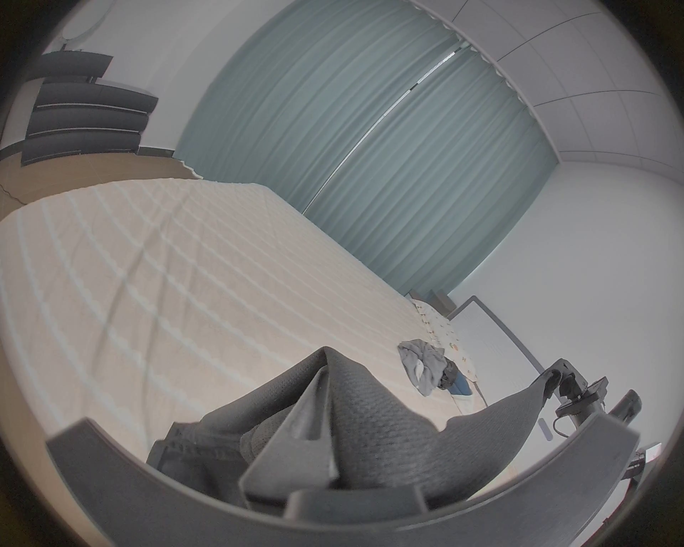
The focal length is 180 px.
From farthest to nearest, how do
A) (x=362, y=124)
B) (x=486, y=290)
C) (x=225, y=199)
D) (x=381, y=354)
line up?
1. (x=486, y=290)
2. (x=362, y=124)
3. (x=225, y=199)
4. (x=381, y=354)

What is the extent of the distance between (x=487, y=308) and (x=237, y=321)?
68.91 inches

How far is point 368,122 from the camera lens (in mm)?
1254

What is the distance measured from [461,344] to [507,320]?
414 millimetres

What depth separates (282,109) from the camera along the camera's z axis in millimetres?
1225

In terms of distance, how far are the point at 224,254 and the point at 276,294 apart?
0.577 feet

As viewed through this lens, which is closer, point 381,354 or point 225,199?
point 381,354

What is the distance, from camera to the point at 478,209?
1.477 meters

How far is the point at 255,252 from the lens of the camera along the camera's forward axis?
545 mm

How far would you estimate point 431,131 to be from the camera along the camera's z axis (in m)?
1.240

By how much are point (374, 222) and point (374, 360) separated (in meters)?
1.292

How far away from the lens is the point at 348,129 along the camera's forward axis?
128.8cm

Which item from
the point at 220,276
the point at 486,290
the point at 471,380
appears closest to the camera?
the point at 220,276

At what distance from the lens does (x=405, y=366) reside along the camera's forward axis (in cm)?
62.3

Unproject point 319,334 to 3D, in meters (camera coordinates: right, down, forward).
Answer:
(-0.056, 0.162, 0.468)

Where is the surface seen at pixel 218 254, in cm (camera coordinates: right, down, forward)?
(-31.1, -4.9, 41.9)

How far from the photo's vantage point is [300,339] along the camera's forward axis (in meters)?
0.414

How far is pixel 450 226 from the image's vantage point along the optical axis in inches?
61.65

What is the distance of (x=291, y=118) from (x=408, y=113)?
0.996m

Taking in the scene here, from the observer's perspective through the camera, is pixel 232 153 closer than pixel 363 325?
No

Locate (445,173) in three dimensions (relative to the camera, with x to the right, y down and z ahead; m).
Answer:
(0.930, -0.879, 1.380)

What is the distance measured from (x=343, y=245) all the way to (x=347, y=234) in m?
0.107

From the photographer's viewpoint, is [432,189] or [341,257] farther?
[432,189]
